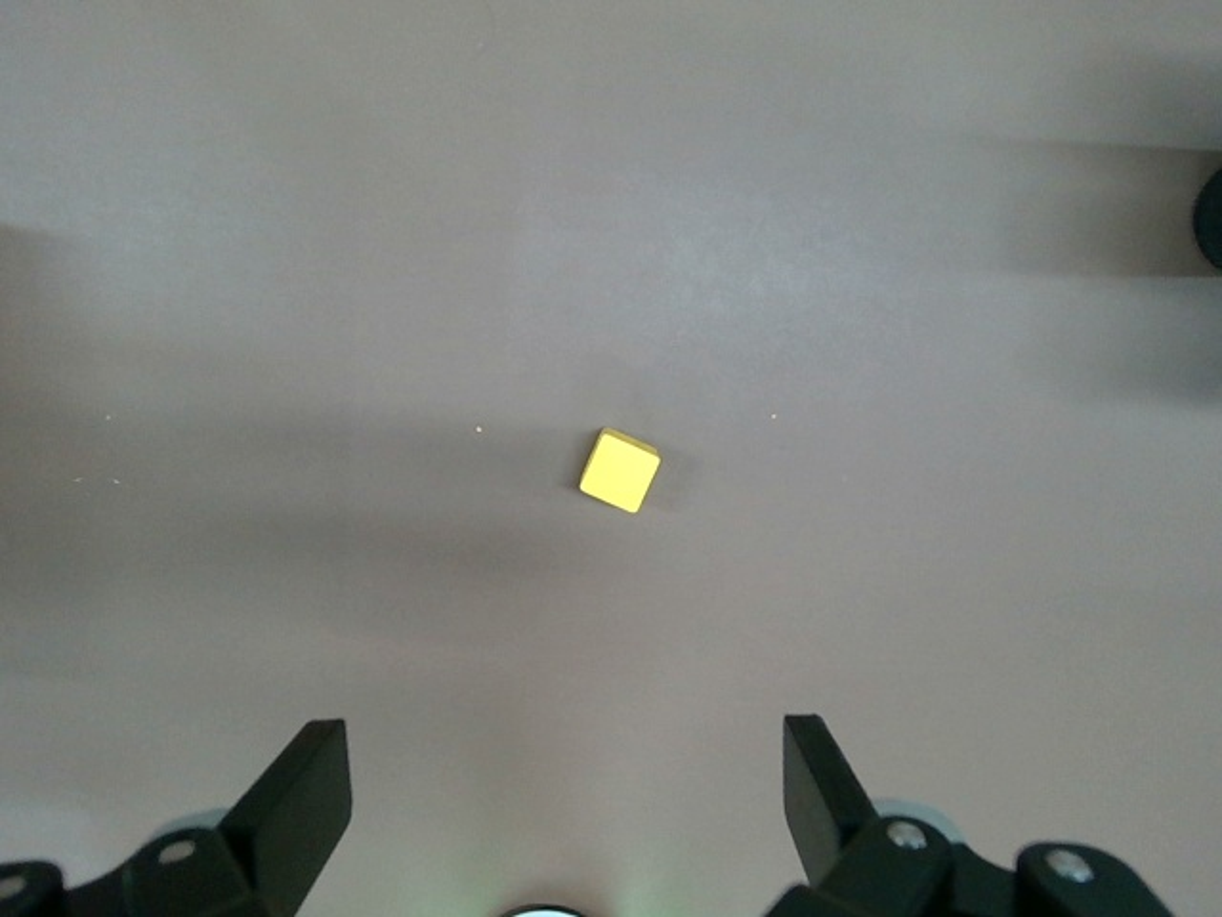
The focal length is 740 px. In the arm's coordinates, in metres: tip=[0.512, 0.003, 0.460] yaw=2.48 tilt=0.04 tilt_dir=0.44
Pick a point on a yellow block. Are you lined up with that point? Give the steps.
Yellow block: pixel (621, 467)
Where the gripper would land: (606, 457)
Error right in the picture ≈ 0.011 m
Error up in the picture ≈ -0.008 m
Picture right, in the arm's axes = (cos(yaw), sin(yaw)) = (cos(2.48), sin(2.48)) = (-0.789, 0.614)
Picture up, in the arm's axes = (-sin(yaw), cos(yaw)) = (-0.614, -0.789)
Move = error right × picture right + error up × picture up = 0.011 × (-0.789, 0.614) + (-0.008) × (-0.614, -0.789) = (-0.004, 0.013) m
New position = tip + move = (0.512, 0.003) + (-0.004, 0.013) = (0.508, 0.016) m
Length of the move = √((-0.004)² + 0.013²) = 0.014 m
Lined up (within 0.02 m)? 0.014 < 0.02, so yes
